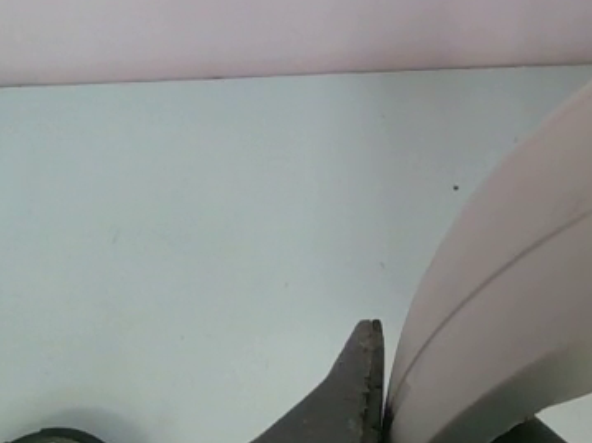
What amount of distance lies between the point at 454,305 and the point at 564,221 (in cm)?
1.9

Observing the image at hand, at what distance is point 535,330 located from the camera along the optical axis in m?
0.07

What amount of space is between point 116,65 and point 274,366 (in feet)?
1.12

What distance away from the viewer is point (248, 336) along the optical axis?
21.37 inches

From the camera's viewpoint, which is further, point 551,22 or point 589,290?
point 551,22

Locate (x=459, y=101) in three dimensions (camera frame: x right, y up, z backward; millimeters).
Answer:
(149, 110, -637)

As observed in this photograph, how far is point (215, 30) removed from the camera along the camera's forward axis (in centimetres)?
66.0

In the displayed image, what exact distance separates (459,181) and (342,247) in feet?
0.38

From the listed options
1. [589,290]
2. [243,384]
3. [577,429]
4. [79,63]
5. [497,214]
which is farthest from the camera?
[79,63]

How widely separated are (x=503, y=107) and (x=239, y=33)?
24.5 centimetres

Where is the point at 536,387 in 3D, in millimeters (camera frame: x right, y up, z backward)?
(24, -17, -69)

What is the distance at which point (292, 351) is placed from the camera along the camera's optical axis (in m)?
0.53

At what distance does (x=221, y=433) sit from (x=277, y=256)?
14.6cm

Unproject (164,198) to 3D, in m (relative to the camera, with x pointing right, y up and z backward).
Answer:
(-0.107, 0.019, -0.629)

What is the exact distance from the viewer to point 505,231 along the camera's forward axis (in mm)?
83

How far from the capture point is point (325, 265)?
56.5 cm

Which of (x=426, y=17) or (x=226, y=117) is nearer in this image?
(x=426, y=17)

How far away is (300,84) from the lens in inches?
26.68

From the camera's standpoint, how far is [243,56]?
68.0cm

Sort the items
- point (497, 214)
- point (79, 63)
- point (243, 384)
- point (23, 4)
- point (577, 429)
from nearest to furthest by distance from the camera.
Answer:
point (497, 214) < point (577, 429) < point (243, 384) < point (23, 4) < point (79, 63)

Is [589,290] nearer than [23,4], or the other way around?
[589,290]

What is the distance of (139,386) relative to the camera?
1.758 feet

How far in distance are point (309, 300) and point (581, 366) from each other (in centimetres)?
48.8
